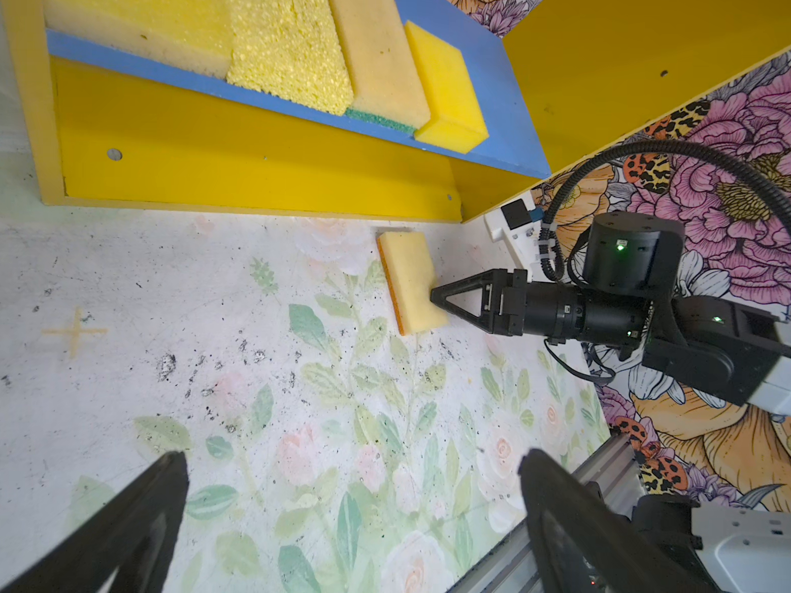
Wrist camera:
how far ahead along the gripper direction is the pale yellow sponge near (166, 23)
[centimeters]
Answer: 11.8
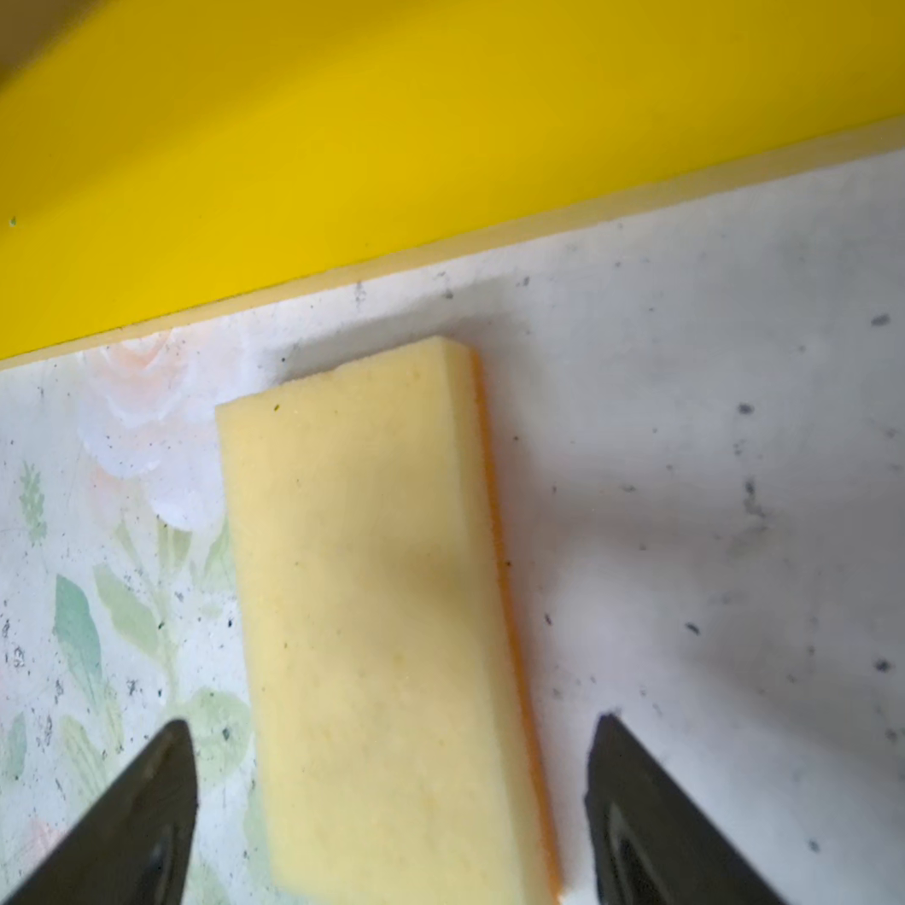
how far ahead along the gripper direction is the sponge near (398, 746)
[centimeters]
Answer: 1.7
